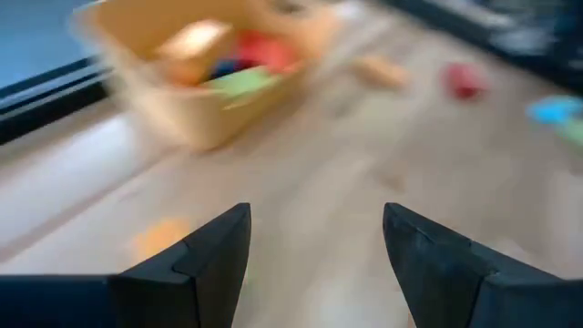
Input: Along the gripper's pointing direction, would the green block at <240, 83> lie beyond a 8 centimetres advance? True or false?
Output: true
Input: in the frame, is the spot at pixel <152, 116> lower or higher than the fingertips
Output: higher
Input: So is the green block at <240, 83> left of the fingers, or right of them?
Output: left
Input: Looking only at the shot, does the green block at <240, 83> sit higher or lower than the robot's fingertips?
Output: higher
